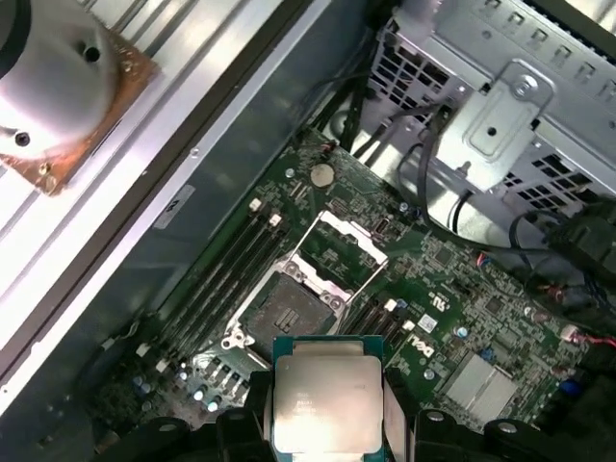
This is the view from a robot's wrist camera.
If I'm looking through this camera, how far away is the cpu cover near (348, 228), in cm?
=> 32.4 centimeters
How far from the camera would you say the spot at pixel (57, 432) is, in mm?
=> 241 millimeters
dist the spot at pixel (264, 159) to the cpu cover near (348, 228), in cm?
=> 9.1 centimeters
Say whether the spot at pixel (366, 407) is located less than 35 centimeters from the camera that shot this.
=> Yes
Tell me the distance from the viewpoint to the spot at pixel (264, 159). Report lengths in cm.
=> 30.5 centimeters
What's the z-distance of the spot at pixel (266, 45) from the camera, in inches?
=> 7.1 inches
